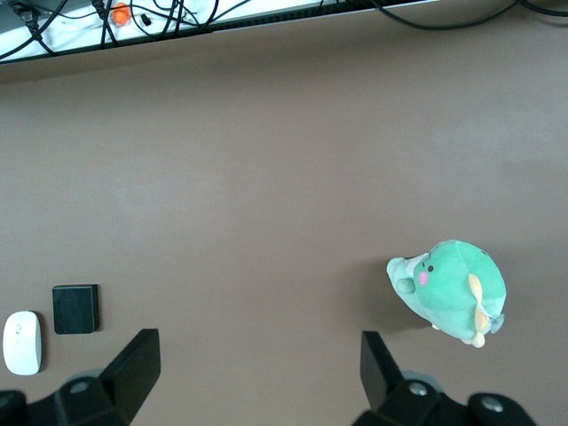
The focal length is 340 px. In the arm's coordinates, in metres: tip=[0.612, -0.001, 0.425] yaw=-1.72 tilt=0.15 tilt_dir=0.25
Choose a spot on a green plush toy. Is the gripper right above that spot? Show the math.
Green plush toy: at (453, 284)
Where the gripper would land: (292, 254)
Error right in the picture ≈ 0.197 m
Error up in the picture ≈ -0.022 m
Picture right, in the arm's axes = (cos(yaw), sin(yaw)) = (cos(-1.72), sin(-1.72)) = (-0.149, -0.989)
Picture up, in the arm's axes = (-sin(yaw), cos(yaw)) = (0.989, -0.149)
Move = error right × picture right + error up × picture up = 0.197 × (-0.149, -0.989) + (-0.022) × (0.989, -0.149) = (-0.051, -0.192) m
New position = tip + move = (0.612, -0.001) + (-0.051, -0.192) = (0.561, -0.193) m
Distance to move = √((-0.051)² + (-0.192)²) = 0.199 m
Lined up (within 0.02 m)? 0.199 ≥ 0.02, so no
